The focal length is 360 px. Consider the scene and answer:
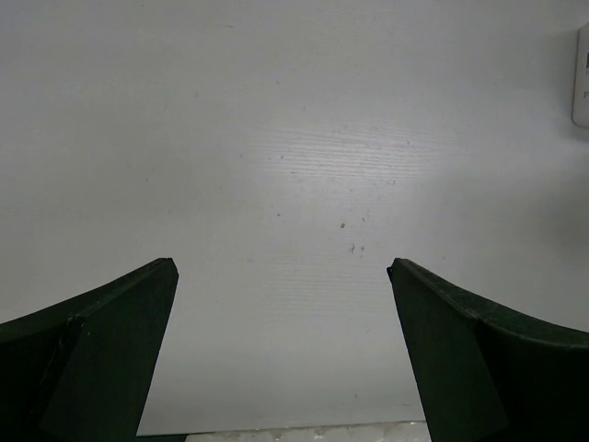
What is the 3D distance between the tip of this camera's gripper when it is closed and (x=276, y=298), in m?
0.229

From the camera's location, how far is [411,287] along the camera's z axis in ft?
0.413

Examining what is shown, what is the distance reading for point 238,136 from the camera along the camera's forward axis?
15.06 inches

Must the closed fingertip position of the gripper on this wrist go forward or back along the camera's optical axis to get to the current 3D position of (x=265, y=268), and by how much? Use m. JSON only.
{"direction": "forward", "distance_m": 0.223}

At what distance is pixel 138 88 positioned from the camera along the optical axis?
370 mm

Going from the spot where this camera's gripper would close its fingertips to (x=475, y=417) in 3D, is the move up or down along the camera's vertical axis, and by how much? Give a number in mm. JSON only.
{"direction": "down", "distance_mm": 28}

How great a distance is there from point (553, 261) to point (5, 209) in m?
0.597

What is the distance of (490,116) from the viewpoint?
0.439m

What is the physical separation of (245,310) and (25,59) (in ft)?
1.089

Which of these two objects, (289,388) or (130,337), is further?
(289,388)

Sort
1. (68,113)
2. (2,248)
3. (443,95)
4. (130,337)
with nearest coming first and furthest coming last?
1. (130,337)
2. (2,248)
3. (68,113)
4. (443,95)

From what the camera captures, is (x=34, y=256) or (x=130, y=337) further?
(x=34, y=256)

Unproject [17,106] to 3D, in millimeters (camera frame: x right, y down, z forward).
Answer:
(-273, -117, 348)

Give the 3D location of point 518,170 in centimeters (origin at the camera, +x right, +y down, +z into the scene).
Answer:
(27.2, -6.8, 43.8)

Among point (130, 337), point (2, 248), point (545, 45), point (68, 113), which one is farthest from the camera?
point (545, 45)

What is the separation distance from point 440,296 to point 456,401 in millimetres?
27

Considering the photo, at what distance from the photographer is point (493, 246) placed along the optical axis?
421 mm

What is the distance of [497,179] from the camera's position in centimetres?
43.1

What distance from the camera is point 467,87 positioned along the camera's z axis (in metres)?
0.438

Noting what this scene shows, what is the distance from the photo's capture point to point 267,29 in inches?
15.81

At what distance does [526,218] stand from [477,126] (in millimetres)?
127

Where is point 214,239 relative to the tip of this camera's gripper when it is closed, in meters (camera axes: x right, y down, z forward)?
(-0.078, -0.002, 0.217)

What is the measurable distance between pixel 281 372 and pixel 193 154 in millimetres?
240

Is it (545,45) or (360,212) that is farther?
(545,45)

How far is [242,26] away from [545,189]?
411mm

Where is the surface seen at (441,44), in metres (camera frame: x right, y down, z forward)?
(0.177, -0.223, 0.438)

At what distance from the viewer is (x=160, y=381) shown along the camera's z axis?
1.127ft
